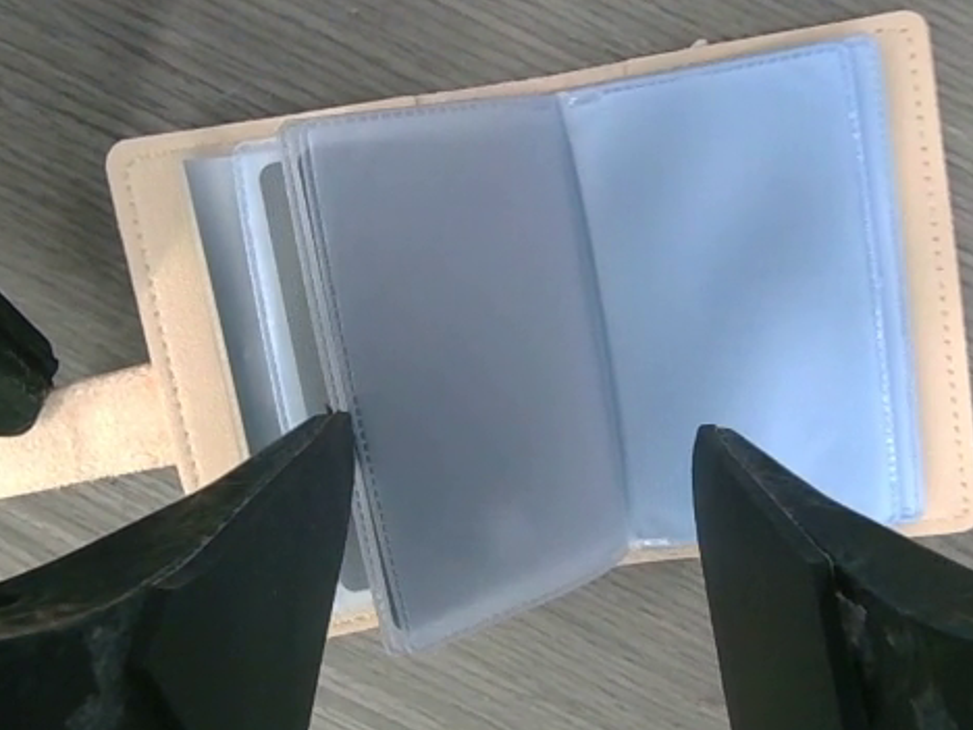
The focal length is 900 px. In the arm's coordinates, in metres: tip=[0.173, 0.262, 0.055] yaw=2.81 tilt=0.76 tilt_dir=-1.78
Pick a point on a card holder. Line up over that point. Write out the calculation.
Card holder: at (597, 256)
Going straight down, the gripper lands at: (526, 426)
Error right in the picture ≈ 0.012 m
Error up in the picture ≈ 0.030 m
Picture right, in the arm's axes = (cos(yaw), sin(yaw)) = (cos(2.81), sin(2.81)) = (-0.946, 0.326)
Picture up, in the arm's axes = (-sin(yaw), cos(yaw)) = (-0.326, -0.946)
Move = error right × picture right + error up × picture up = 0.012 × (-0.946, 0.326) + 0.030 × (-0.326, -0.946) = (-0.021, -0.024) m
Goal = tip + move = (0.173, 0.262) + (-0.021, -0.024) = (0.152, 0.238) m
Length of the move = √((-0.021)² + (-0.024)²) = 0.032 m
Lined up before the move (within 0.02 m)? 0.032 ≥ 0.02, so no
